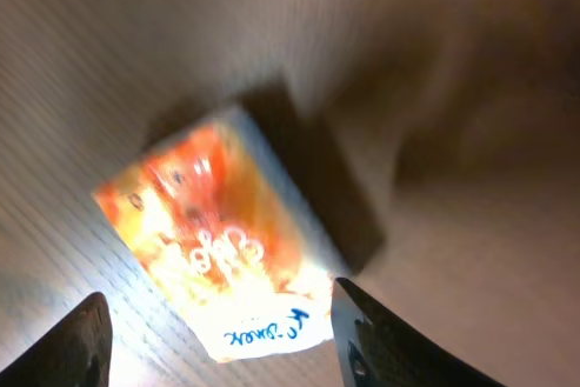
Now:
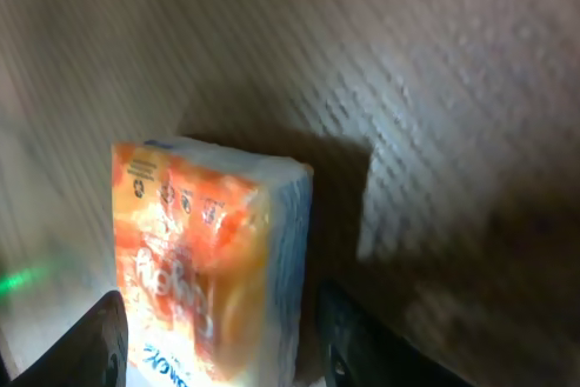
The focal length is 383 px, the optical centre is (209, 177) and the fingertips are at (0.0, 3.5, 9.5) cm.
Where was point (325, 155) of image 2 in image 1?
[251, 106]
